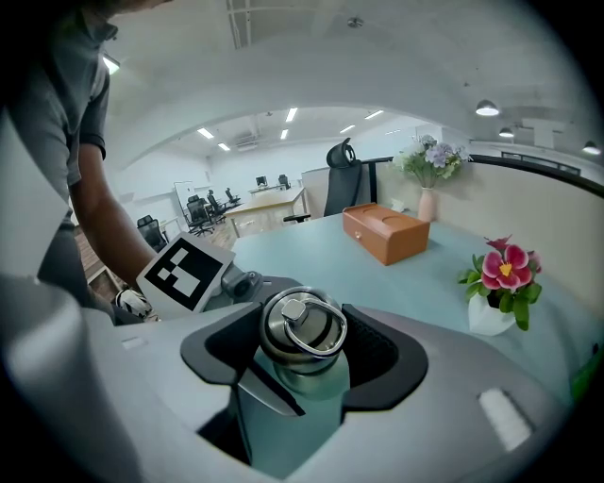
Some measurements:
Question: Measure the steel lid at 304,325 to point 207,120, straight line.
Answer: About 297.6 centimetres.

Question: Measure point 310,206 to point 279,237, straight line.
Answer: About 175.9 centimetres.

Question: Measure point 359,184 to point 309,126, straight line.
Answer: About 560.7 centimetres.

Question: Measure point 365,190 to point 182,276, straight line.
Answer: About 96.5 centimetres.

